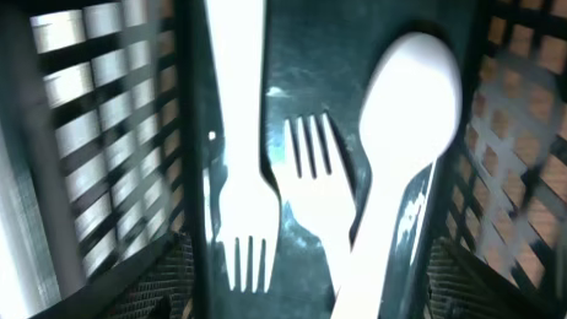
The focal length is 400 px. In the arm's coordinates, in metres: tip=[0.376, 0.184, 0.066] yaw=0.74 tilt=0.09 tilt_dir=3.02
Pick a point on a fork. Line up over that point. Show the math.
Fork: at (313, 184)
Where the gripper would land: (319, 144)
Offset right in the image ≈ -0.002 m
Offset up in the image ≈ -0.020 m
Image right, in the arm's axes = (cos(yaw), sin(yaw)) = (cos(0.74), sin(0.74)) = (0.738, 0.674)
Image up, in the arm's axes = (-sin(yaw), cos(yaw)) = (-0.674, 0.738)
Move = offset right × image right + offset up × image up = -0.002 × (0.738, 0.674) + (-0.020) × (-0.674, 0.738) = (0.012, -0.016) m
Target = tip + move = (0.376, 0.184) + (0.012, -0.016) = (0.388, 0.168) m
Length of the move = √(0.012² + (-0.016)²) = 0.02000 m
Lined up before the move (within 0.02 m)? 0.02000 ≥ 0.02, so no
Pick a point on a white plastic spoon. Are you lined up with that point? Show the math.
White plastic spoon: at (411, 109)
Where the gripper would land: (319, 144)
Offset right in the image ≈ 0.034 m
Offset up in the image ≈ 0.019 m
Image right, in the arm's axes = (cos(yaw), sin(yaw)) = (cos(0.74), sin(0.74)) = (0.738, 0.674)
Image up, in the arm's axes = (-sin(yaw), cos(yaw)) = (-0.674, 0.738)
Move = offset right × image right + offset up × image up = 0.034 × (0.738, 0.674) + 0.019 × (-0.674, 0.738) = (0.012, 0.037) m
Target = tip + move = (0.376, 0.184) + (0.012, 0.037) = (0.388, 0.221) m
Length of the move = √(0.012² + 0.037²) = 0.039 m
Lined up (within 0.02 m)? 0.039 ≥ 0.02, so no
